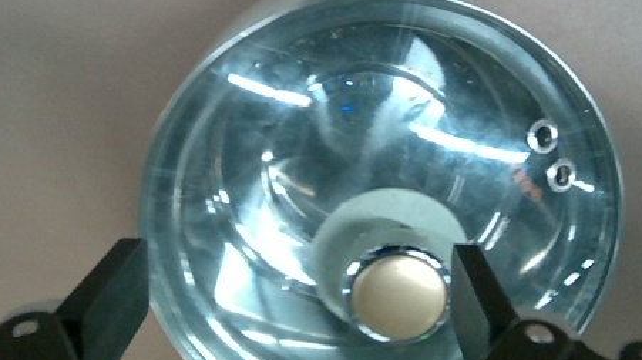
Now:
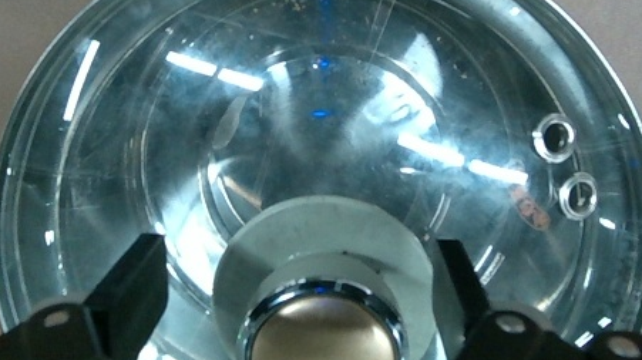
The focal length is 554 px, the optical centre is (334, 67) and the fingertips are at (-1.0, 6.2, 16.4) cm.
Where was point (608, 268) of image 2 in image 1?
[587, 224]
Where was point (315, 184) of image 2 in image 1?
[356, 175]
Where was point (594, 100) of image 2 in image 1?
[571, 108]
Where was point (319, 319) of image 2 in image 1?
[392, 270]
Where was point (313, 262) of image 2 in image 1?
[383, 234]
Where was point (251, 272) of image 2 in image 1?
[336, 245]
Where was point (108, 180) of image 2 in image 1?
[197, 189]
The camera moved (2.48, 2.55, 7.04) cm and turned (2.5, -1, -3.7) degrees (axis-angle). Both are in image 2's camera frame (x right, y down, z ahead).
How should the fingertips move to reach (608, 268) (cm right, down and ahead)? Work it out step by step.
Match in image 1: (587, 224)
Lens distortion: small, but the parallax is too slight for a reliable depth
Depth by eye ~ 20.1 cm
Right of the camera ~ 10.1 cm
Down from the camera ~ 7.4 cm
Offset = (right, down, depth) - fingertips = (10.1, 7.4, 20.1) - (-1.0, 6.2, 16.4) = (11.1, 1.2, 3.7) cm
If I closed now, would that point be between the fingertips? no
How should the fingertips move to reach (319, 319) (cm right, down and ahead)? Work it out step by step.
Match in image 1: (392, 270)
Lens distortion: small
Without the rotation = (392, 270) rotated by (-2.5, 1, 3.7) degrees = (389, 302)
Shift in x = 389 - 319 = 70 px
Pixels from centre = 389 - 334 = 55 px
Depth = (focal length * move right - pixels from centre * move ahead) / shift = (554 * 2.48 - 55 * 7.04) / 70 = (1373.92 - 387.2) / 70 = 986.72 / 70 = 14.1 cm
Right of the camera = (x - centre x) * depth / focal length = (319 - 334) * 14.1 / 554 = -0.4 cm
Down from the camera = (y - centre y) * depth / focal length = (319 - 67) * 14.1 / 554 = 6.4 cm
Offset = (right, down, depth) - fingertips = (-0.4, 6.4, 14.1) - (-1.0, 6.2, 16.4) = (0.6, 0.2, -2.3) cm
If I closed now, would that point be between the fingertips? yes
